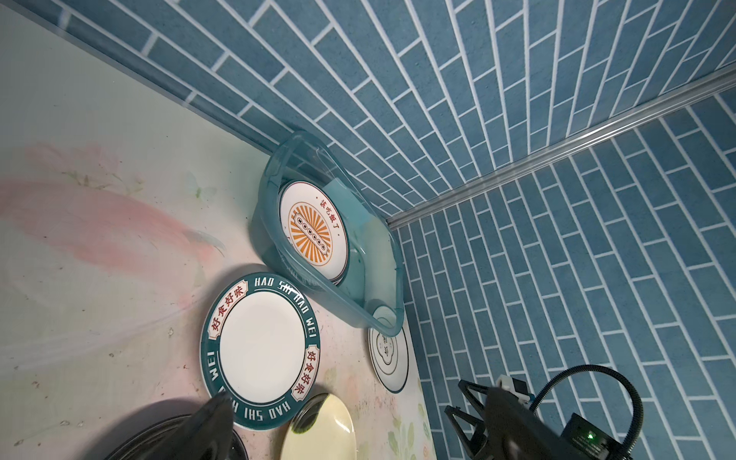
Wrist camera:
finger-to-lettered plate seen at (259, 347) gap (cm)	29.2
